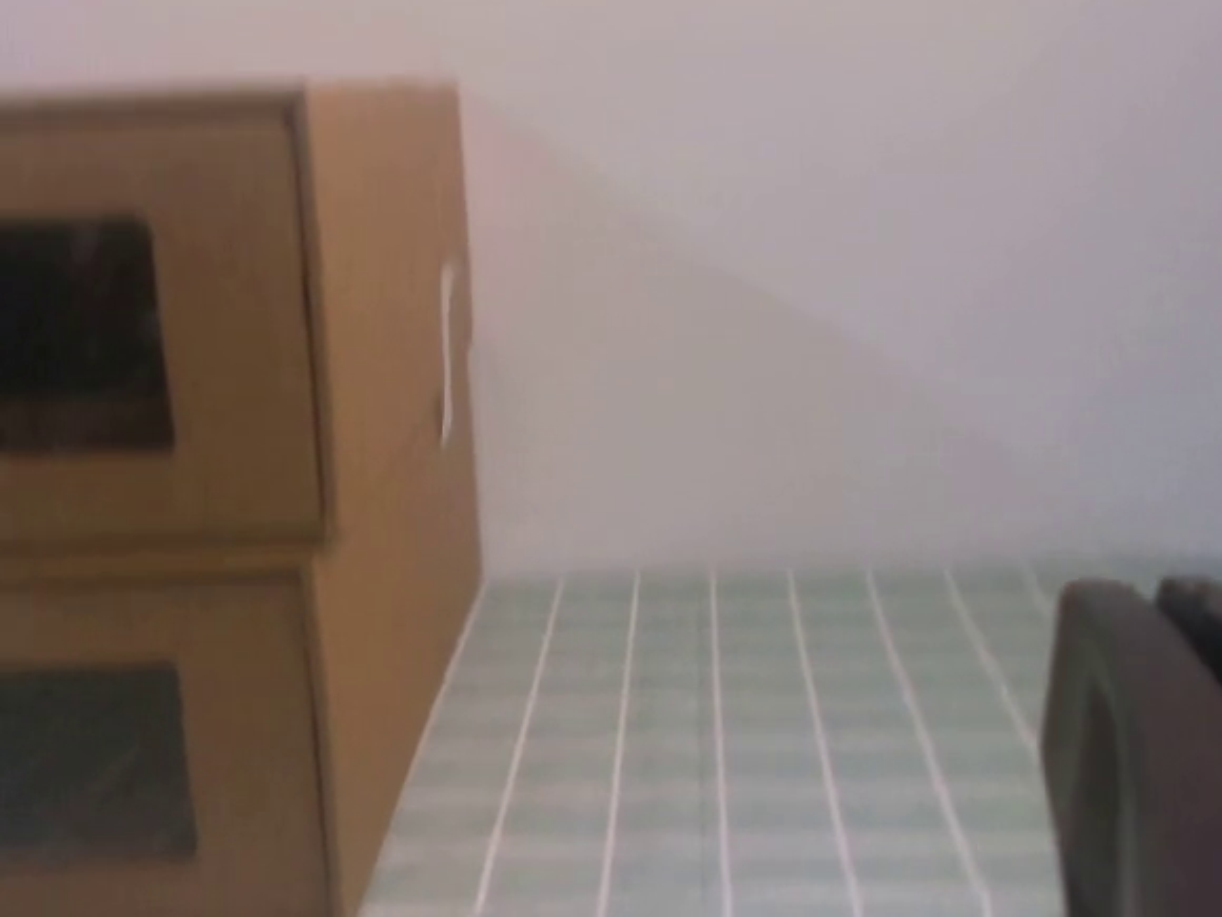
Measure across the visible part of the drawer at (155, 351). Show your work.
True size ≈ 14.5 cm
Edges: (149, 108), (161, 535)
Size in pixels = √((161 − 149)² + (535 − 108)²) = 427 px
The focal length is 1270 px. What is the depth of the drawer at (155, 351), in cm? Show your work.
Distance = focal length × true size ÷ size in pixels = 1270 × 14.5 ÷ 427 = 43.1 cm
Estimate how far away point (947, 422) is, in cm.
76.0
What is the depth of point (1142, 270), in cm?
73.4
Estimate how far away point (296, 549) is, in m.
0.446
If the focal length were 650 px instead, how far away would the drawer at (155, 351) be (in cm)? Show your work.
Distance = focal length × true size ÷ size in pixels = 650 × 14.5 ÷ 427 = 22.1 cm
